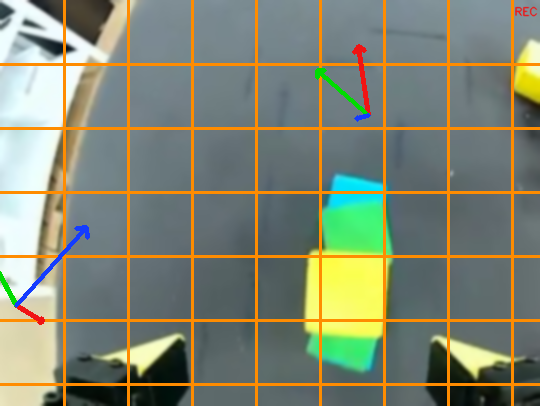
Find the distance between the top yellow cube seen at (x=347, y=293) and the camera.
around 121 mm

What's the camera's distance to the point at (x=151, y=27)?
around 299 mm

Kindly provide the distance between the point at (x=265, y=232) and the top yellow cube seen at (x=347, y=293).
around 110 mm

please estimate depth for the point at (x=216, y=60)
around 263 mm

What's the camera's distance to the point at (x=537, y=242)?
around 164 mm

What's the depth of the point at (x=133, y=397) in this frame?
around 66 mm

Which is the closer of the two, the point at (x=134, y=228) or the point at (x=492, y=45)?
the point at (x=492, y=45)

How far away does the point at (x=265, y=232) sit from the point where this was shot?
around 225 mm

